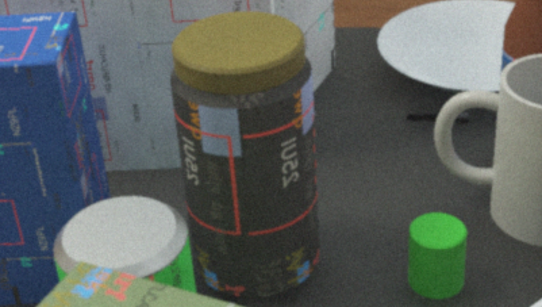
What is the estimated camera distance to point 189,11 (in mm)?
573

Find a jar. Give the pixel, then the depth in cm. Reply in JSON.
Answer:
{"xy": [248, 150], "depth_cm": 46.5}

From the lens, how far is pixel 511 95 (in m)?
0.513

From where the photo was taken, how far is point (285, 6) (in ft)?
2.137

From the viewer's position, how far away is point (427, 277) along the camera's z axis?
0.510 m

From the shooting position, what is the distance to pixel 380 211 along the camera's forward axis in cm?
58.6

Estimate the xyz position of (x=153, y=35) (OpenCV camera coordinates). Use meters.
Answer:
(-0.075, -0.075, 0.582)

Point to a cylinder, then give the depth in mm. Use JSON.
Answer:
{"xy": [437, 256], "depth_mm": 499}

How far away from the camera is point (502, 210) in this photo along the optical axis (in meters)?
0.557

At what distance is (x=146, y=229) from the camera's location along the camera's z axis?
36.8cm

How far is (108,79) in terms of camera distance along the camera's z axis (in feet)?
1.970

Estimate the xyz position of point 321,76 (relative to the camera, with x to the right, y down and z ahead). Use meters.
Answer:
(0.039, -0.061, 0.723)
